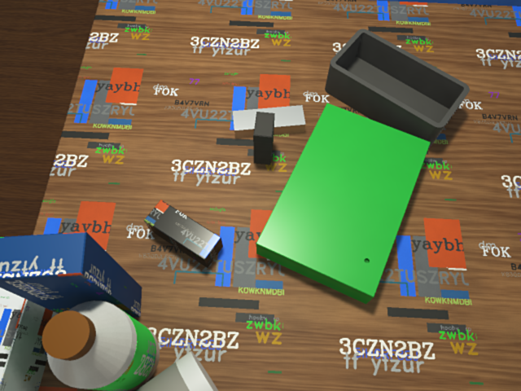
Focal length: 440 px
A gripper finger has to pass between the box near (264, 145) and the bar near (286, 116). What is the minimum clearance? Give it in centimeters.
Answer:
0.6
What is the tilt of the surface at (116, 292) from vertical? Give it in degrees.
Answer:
0
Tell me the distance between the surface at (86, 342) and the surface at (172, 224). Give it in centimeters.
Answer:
17.5
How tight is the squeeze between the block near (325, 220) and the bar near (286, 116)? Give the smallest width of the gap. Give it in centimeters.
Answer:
1.4
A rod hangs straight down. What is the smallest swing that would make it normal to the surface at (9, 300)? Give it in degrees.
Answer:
0
